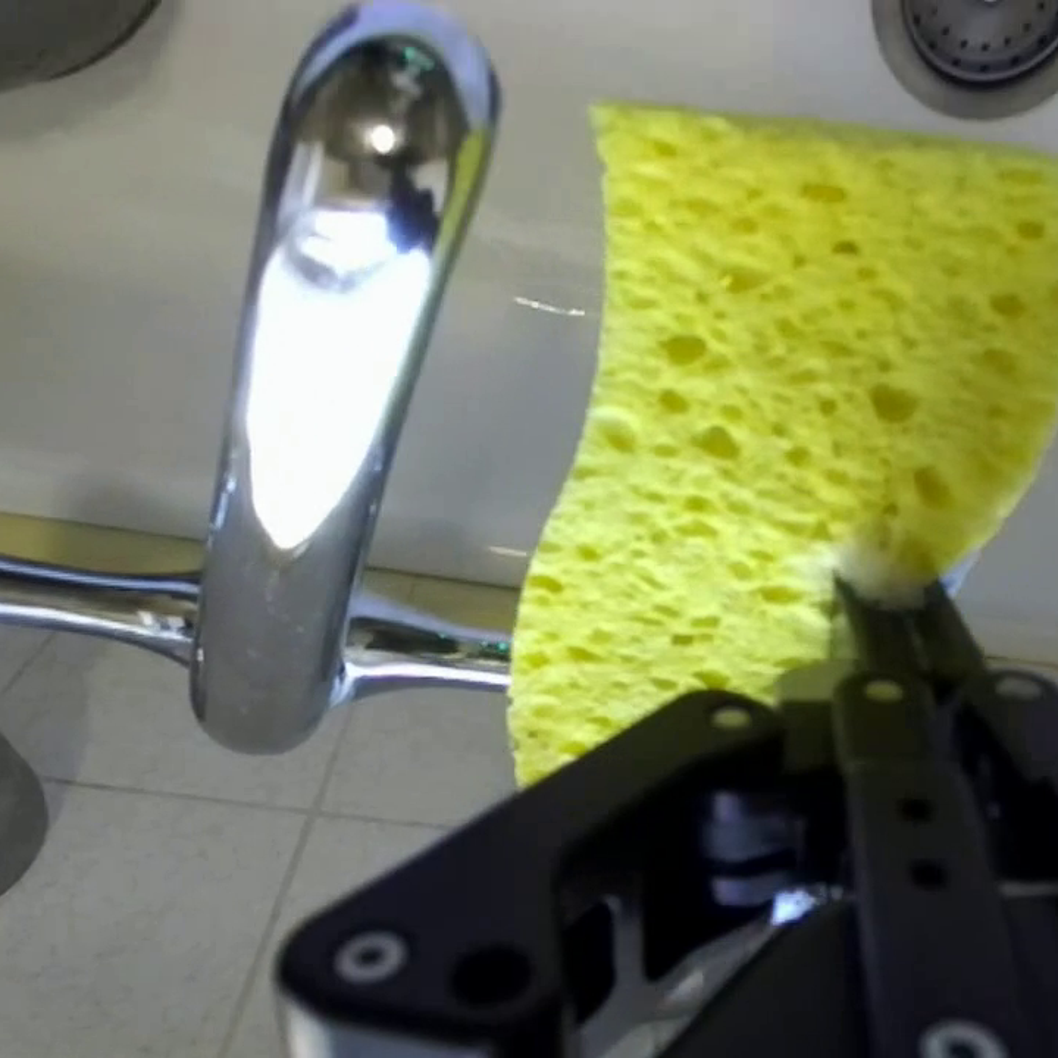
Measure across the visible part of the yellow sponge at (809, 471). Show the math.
Physical size ≈ 5.9 cm
Endpoints: (582, 438), (1019, 503)
Size in pixels = √((1019 − 582)² + (503 − 438)²) = 442 px
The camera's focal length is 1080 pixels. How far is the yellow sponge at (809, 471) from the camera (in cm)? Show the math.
Distance = focal length × physical size ÷ size in pixels = 1080 × 5.9 ÷ 442 = 14.4 cm
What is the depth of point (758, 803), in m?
0.120
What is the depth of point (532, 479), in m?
0.430
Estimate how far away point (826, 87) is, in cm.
49.2
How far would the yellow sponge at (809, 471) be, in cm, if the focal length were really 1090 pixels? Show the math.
Distance = focal length × physical size ÷ size in pixels = 1090 × 5.9 ÷ 442 = 14.5 cm
